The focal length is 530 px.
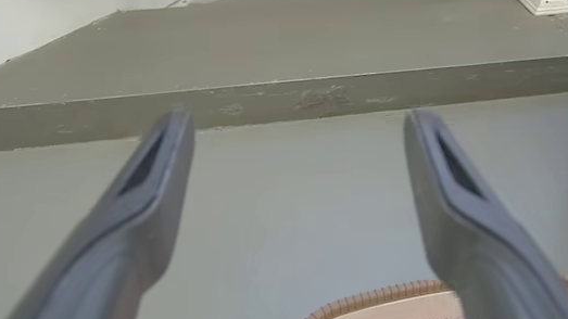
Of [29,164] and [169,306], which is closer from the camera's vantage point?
[169,306]

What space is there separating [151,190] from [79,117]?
69.2 centimetres

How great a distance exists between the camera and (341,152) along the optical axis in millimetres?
742

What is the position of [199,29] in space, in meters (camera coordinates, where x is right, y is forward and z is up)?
(-0.136, 0.837, 0.210)

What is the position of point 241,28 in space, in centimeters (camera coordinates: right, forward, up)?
(-6.8, 84.2, 21.3)

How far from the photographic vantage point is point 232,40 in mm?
818

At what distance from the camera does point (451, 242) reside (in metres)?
0.08

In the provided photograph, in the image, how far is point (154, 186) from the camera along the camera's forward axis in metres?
0.09

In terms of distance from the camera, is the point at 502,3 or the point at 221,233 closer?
the point at 221,233

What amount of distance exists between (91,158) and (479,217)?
0.72 m

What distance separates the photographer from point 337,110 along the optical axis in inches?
30.91

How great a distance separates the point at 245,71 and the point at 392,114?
228 millimetres

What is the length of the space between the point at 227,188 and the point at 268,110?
0.455ft

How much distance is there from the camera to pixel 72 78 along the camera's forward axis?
0.75 m

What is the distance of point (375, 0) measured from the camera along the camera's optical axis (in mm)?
903

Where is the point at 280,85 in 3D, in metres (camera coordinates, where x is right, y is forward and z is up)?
(-0.004, 0.742, 0.106)

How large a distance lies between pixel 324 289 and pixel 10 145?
0.48 metres

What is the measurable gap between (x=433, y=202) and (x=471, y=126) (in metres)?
0.73

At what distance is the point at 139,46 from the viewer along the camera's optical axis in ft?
2.64

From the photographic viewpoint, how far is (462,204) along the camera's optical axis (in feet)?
0.27
